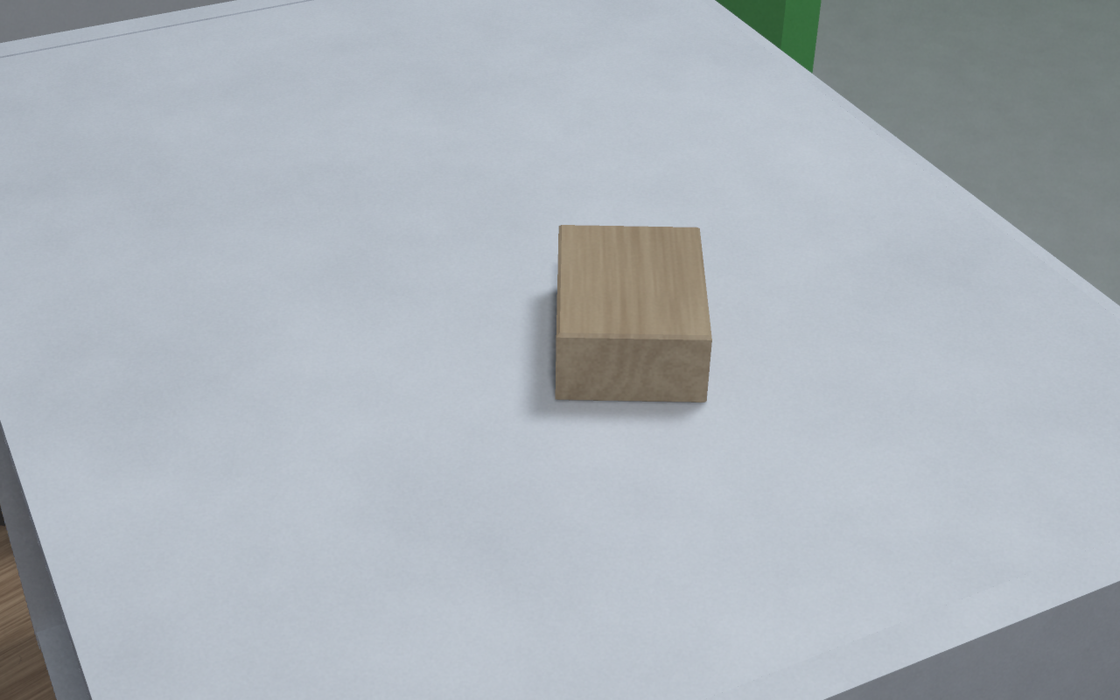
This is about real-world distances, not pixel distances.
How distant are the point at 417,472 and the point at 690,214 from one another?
121 millimetres

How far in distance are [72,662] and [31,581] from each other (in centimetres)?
3.5

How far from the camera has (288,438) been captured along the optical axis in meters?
0.34

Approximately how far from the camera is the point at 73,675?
0.60 m

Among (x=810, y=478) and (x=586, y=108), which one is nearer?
(x=810, y=478)

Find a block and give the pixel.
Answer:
(632,314)

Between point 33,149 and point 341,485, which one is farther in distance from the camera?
point 33,149

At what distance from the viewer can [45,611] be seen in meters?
0.61

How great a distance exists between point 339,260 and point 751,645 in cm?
15.6

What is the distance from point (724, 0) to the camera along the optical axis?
167.3 cm

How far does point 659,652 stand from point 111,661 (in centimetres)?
10.1

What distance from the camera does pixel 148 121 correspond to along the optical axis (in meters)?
0.45

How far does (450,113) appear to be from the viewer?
45.8 cm

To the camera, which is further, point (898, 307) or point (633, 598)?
point (898, 307)

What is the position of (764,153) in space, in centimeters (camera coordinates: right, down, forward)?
(5.7, -5.5, 44.2)

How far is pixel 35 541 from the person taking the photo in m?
0.59

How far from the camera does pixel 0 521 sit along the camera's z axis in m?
0.67

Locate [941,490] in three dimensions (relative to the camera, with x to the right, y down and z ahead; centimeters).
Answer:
(8.0, 2.9, 33.1)
